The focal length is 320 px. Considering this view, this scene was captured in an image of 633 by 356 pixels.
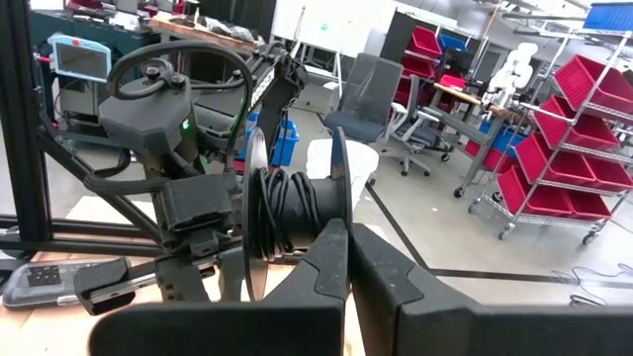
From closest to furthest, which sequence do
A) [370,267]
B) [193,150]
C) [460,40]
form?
[370,267] < [193,150] < [460,40]

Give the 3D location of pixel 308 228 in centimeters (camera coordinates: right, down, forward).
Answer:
(-0.4, 1.9, 12.2)

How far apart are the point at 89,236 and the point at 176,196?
0.517 meters

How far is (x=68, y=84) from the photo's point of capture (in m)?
2.105

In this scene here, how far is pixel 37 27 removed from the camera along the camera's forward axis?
6.074 ft

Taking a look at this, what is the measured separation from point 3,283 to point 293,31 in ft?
15.639

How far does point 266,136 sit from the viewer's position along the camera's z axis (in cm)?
58.9

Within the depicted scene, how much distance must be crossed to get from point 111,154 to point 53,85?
55.4 cm

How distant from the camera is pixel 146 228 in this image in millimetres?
594

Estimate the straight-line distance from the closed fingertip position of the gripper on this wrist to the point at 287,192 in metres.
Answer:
0.030

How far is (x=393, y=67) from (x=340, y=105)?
0.603m

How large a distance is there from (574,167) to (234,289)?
342.3 cm

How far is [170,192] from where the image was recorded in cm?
23.7

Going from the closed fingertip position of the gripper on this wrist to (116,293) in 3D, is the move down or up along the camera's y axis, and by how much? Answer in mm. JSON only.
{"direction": "down", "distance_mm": 66}

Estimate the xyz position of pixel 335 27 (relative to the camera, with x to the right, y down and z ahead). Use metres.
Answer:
(0.259, -2.245, 4.688)

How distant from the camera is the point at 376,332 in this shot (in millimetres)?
73

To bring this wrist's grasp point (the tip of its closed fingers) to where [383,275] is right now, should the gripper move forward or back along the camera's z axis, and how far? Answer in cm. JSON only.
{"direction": "back", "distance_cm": 4.0}

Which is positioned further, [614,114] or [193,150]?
[614,114]

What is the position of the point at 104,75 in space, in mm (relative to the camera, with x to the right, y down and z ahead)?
(-1363, -663, 2017)

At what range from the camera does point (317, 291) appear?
0.199 ft

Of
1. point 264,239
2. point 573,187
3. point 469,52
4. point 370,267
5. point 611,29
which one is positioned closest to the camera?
point 370,267

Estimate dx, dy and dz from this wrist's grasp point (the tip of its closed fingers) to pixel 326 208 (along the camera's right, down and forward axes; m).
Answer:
(-0.007, -0.008, 0.012)

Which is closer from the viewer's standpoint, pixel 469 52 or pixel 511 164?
pixel 511 164

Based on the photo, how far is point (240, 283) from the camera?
258mm

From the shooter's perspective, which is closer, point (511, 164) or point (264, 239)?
point (264, 239)

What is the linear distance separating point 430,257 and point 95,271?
236.8cm

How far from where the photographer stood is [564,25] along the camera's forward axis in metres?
4.434
